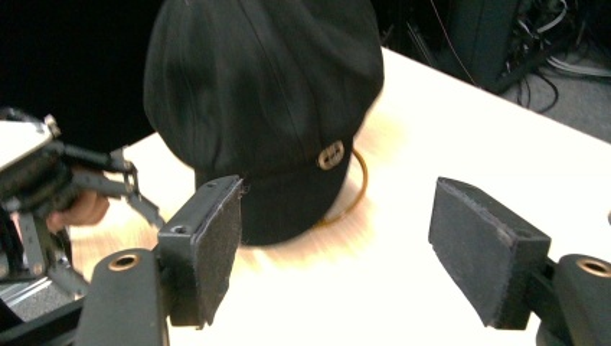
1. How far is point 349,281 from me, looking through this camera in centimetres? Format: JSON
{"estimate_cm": 31.2}
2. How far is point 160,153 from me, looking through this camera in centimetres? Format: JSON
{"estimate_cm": 51.8}
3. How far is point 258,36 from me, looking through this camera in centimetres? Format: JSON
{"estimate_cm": 21.0}
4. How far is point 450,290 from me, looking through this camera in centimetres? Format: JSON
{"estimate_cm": 28.7}
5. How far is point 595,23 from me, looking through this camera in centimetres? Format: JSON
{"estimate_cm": 159.3}
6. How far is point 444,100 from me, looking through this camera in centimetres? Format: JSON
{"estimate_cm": 45.5}
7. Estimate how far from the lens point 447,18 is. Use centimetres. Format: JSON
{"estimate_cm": 145.9}
